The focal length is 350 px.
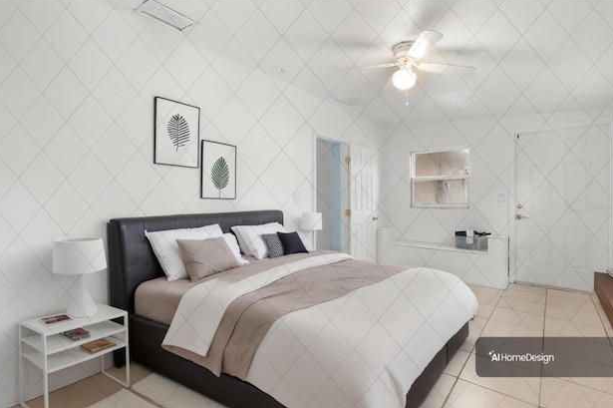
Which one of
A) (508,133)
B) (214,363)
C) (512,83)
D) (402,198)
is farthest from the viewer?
(402,198)

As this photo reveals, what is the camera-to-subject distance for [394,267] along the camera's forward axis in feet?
9.64

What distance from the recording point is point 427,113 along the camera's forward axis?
4.99 meters

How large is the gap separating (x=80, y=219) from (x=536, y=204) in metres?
5.20

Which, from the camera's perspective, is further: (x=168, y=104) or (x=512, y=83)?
(x=512, y=83)

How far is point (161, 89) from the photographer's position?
9.11 ft

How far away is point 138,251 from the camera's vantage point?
8.09 ft

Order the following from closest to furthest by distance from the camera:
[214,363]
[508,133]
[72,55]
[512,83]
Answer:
[214,363]
[72,55]
[512,83]
[508,133]

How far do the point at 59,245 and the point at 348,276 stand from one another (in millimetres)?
1837

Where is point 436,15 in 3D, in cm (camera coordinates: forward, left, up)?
(240, -88, 128)

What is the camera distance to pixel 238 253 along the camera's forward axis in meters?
2.96

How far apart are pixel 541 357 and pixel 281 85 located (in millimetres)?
3400

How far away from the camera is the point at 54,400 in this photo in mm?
2062

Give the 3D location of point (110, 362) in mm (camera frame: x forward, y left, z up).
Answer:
(2466, 1385, -1119)

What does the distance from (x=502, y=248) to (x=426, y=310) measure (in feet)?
10.3

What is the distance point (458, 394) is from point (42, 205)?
2.78m

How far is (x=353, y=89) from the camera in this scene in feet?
13.3

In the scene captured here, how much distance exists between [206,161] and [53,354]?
1772 mm

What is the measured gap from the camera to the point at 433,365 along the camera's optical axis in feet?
6.84

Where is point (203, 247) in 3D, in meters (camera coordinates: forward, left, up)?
(2.56, 0.75, -0.32)

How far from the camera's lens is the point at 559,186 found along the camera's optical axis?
457 cm

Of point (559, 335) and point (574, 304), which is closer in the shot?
point (559, 335)

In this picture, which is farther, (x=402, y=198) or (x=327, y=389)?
(x=402, y=198)
